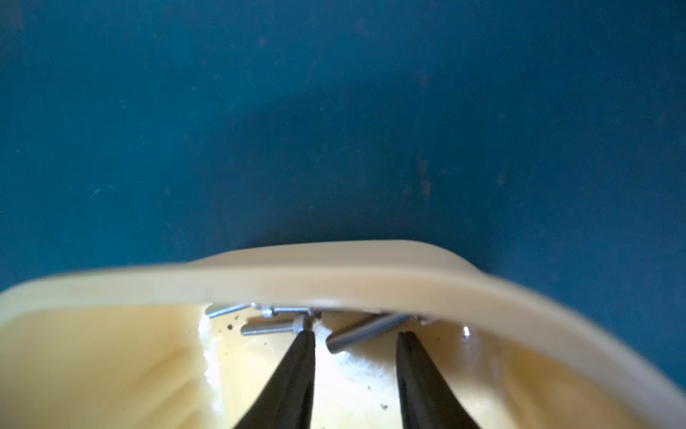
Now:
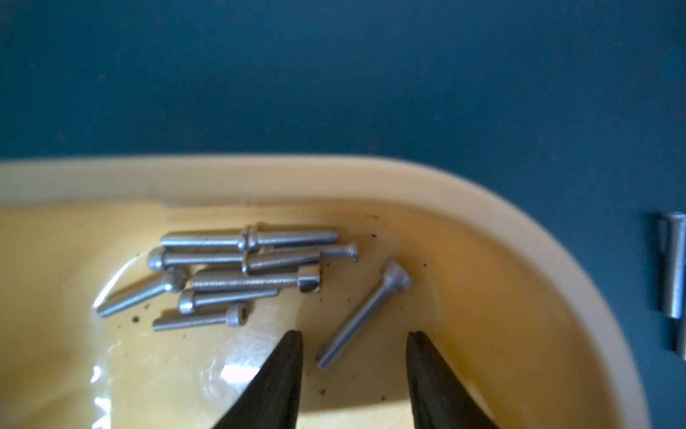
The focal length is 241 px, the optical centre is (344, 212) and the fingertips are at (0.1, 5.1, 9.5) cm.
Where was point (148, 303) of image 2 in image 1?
[237, 314]
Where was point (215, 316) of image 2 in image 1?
[285, 325]
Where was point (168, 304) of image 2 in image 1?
[251, 313]
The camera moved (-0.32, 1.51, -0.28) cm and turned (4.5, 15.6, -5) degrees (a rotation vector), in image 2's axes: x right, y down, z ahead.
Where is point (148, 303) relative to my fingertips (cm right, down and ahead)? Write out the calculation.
Match in image 1: (237, 314)
Lens distortion: small
Corrected for the turn = (237, 314) rotated by (-4.5, -15.6, 5) degrees = (126, 345)
Parallax in y = 345 - 303 = 42 px
Pixels from centre = 345 - 212 = 133 px
Depth = (focal length × move down - pixels from centre × move ahead) / parallax = (241 × 1.51 - 133 × (-0.28)) / 42 = (363.91 - (-37.24)) / 42 = 401.15 / 42 = 9.6 cm
Right of the camera ≈ -7.8 cm
Down from the camera ≈ 3.4 cm
Offset = (right, down, depth) - fingertips = (-7.8, 3.4, 9.6) - (0.1, 5.1, 9.5) = (-7.9, -1.7, 0.1) cm
Would closing now pinch that exact spot? no
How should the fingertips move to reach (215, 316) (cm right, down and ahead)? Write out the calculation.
Match in image 1: (285, 325)
Lens distortion: small
Corrected for the turn = (285, 325) rotated by (-4.5, -15.6, 5) degrees = (191, 355)
Parallax in y = 355 - 316 = 39 px
Pixels from centre = 355 - 212 = 143 px
Depth = (focal length × move down - pixels from centre × move ahead) / parallax = (241 × 1.51 - 143 × (-0.28)) / 39 = (363.91 - (-40.04)) / 39 = 403.95 / 39 = 10.4 cm
Right of the camera ≈ -5.6 cm
Down from the camera ≈ 4.2 cm
Offset = (right, down, depth) - fingertips = (-5.6, 4.2, 10.4) - (0.1, 5.1, 9.5) = (-5.7, -0.9, 0.9) cm
Would closing now pinch that exact spot? no
